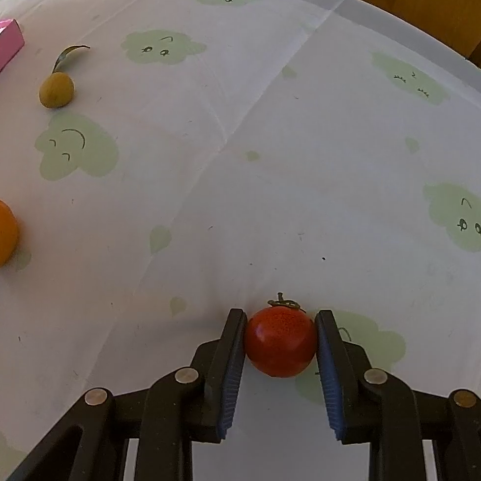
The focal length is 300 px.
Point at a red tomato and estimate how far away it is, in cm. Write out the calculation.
Location: (280, 335)
Opposite edges: (256, 313), (306, 367)
Span in the image = √((306 - 256)² + (367 - 313)²) = 74 px
True span ≈ 2.8 cm
Distance from the camera = focal length × true span / span in the image = 300 × 2.8 / 74 = 11.4 cm
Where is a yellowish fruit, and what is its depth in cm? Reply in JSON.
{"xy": [55, 93], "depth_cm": 13.3}
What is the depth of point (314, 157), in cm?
15.9
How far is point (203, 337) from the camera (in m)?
0.12
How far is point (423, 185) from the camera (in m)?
0.17
